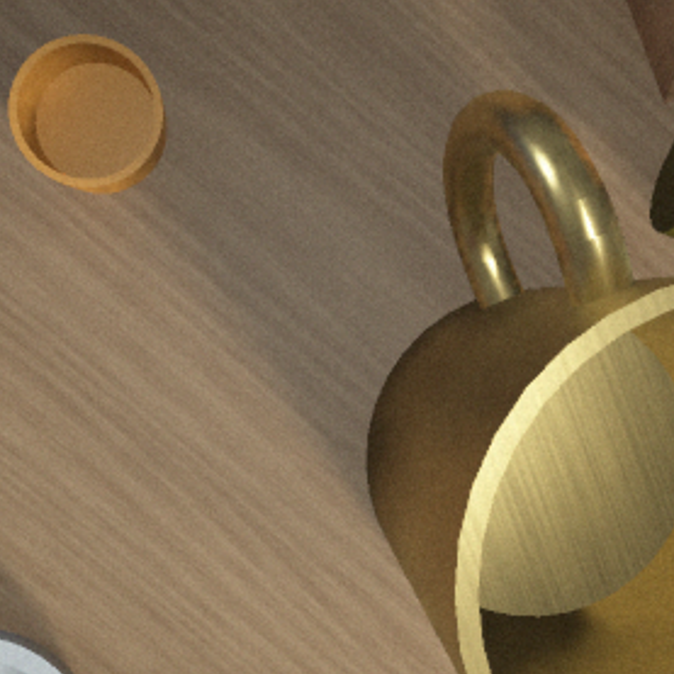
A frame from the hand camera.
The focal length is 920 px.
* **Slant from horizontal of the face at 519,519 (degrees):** 0 degrees
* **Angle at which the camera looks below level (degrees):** 85 degrees
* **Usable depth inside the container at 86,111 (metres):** 0.013 metres
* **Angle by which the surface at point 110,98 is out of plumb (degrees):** 90 degrees
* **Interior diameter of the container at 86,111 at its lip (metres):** 0.028 metres
